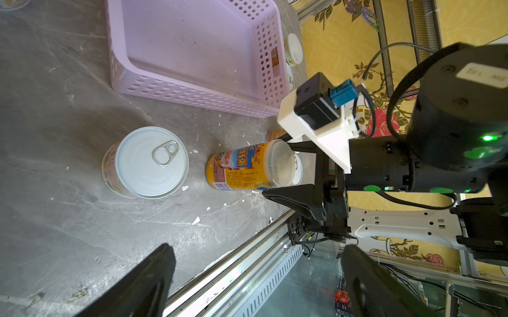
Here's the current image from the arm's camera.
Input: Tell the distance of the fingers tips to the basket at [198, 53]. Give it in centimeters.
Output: about 34.4 cm
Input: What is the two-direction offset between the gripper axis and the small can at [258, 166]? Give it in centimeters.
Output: right 0.5 cm; down 3.6 cm
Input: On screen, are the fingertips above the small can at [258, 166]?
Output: no
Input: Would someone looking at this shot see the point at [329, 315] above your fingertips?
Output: no
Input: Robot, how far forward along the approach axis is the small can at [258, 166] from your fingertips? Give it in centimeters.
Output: about 14.6 cm
